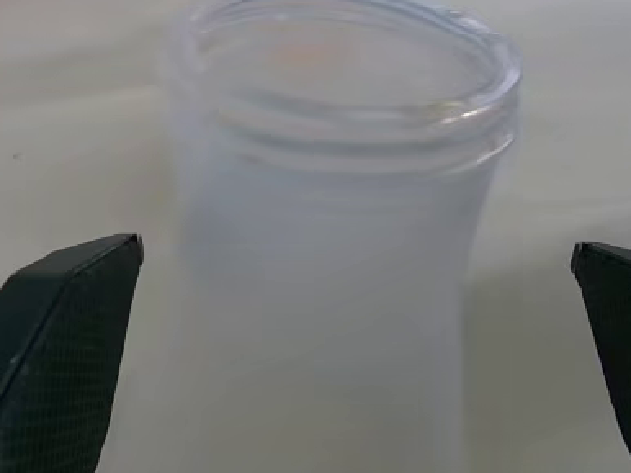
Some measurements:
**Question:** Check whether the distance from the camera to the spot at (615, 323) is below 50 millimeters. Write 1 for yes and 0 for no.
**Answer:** 0

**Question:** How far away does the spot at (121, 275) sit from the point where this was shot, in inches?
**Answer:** Around 3.7 inches.

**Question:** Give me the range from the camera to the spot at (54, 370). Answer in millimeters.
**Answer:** It's roughly 68 millimeters from the lens.

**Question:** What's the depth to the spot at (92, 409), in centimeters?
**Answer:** I'd say 7.8 centimeters.

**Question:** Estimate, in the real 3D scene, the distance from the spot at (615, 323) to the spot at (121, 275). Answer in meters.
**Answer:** Close to 0.070 meters.

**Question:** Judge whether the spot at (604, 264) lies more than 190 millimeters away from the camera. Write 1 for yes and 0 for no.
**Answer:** 0

